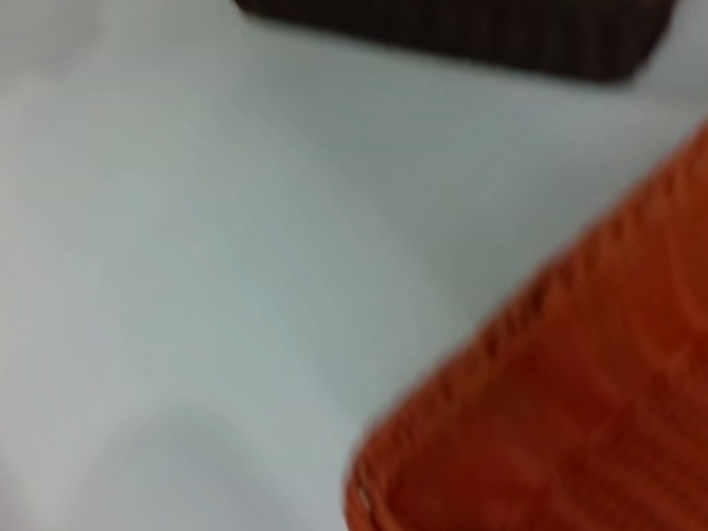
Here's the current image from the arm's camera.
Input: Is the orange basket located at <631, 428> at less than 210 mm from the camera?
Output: No
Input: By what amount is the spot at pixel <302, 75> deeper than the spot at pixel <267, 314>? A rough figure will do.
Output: 66 mm
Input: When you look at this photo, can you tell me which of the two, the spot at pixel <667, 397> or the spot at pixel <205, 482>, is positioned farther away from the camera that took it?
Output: The spot at pixel <205, 482>
